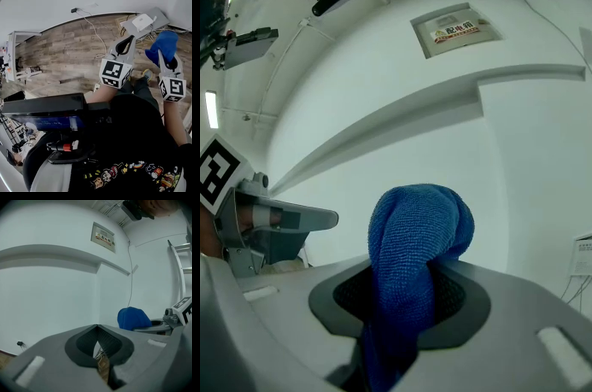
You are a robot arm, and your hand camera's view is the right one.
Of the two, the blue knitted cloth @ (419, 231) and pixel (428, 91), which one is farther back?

Pixel (428, 91) is deeper.

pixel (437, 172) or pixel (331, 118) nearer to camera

It's pixel (437, 172).

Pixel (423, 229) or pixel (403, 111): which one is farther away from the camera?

Pixel (403, 111) is more distant.

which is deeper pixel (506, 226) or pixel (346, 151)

I'd go with pixel (346, 151).

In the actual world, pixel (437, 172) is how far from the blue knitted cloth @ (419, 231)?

roughly 25.4 inches

